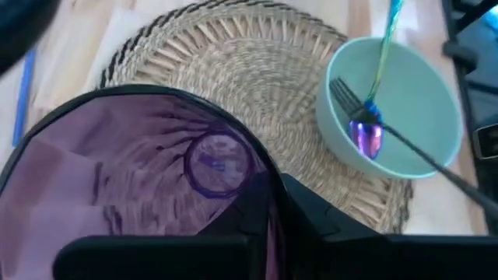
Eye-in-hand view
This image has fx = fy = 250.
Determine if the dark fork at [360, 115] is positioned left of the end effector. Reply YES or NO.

NO

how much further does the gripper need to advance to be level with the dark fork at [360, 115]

17.5 cm

